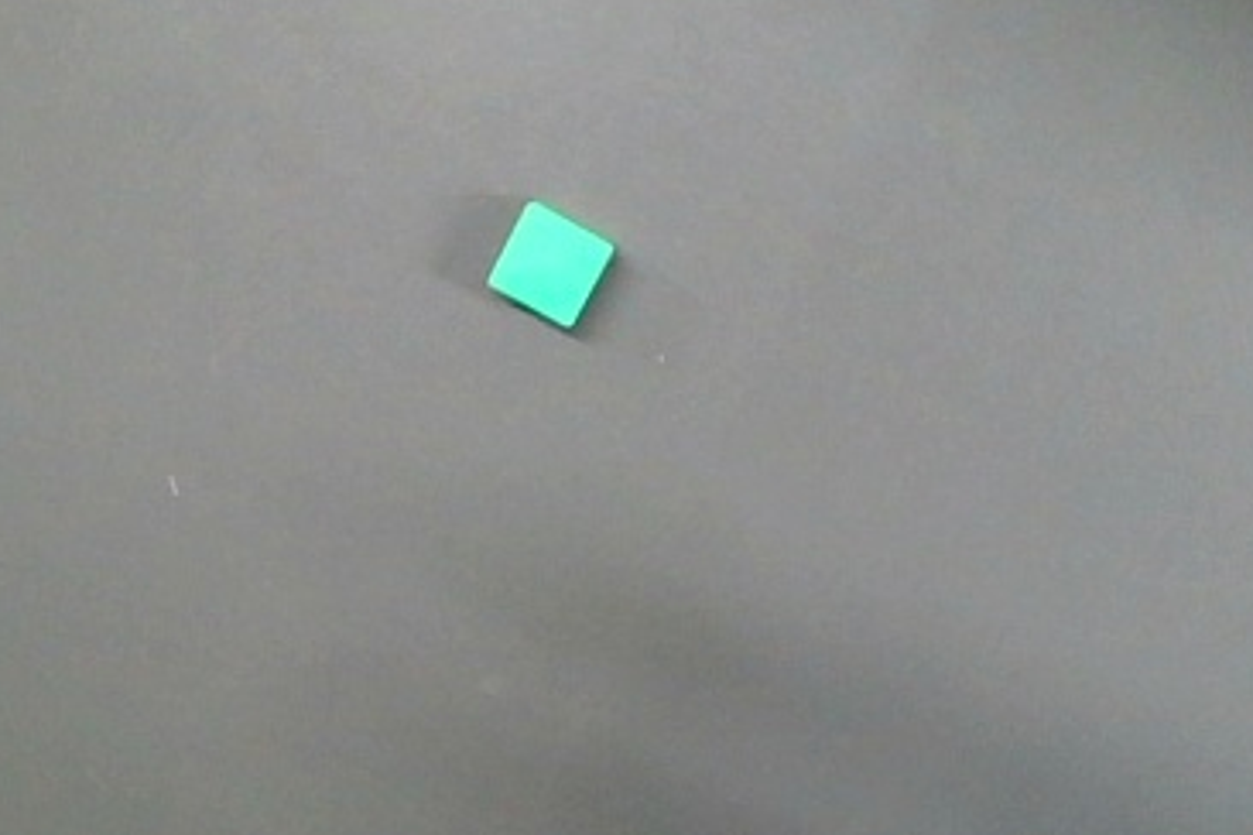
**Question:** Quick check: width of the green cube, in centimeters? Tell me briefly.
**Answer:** The span of the green cube from edge to edge is 3.7 centimetres.

